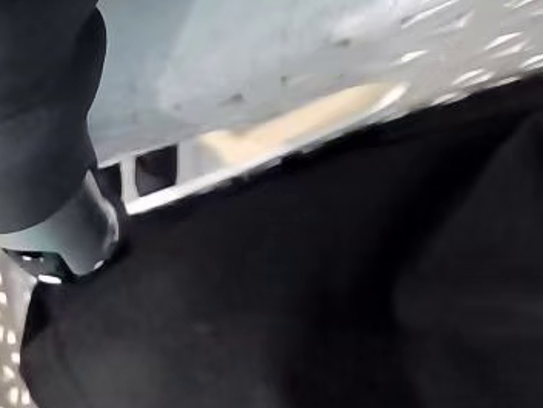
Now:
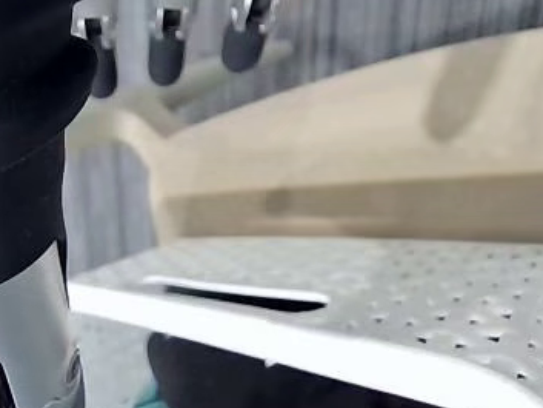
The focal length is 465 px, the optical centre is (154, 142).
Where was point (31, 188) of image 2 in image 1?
on the gripper
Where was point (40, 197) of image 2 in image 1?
on the gripper
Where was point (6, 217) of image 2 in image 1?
on the gripper
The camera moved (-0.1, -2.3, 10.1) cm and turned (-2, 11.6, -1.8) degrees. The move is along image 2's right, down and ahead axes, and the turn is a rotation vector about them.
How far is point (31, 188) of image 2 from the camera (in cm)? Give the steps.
In image 1: it moves with the camera, so can't triangulate
Estimated depth ≈ 7.1 cm
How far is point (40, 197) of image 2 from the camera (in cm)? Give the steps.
In image 1: it moves with the camera, so can't triangulate
Estimated depth ≈ 7.4 cm
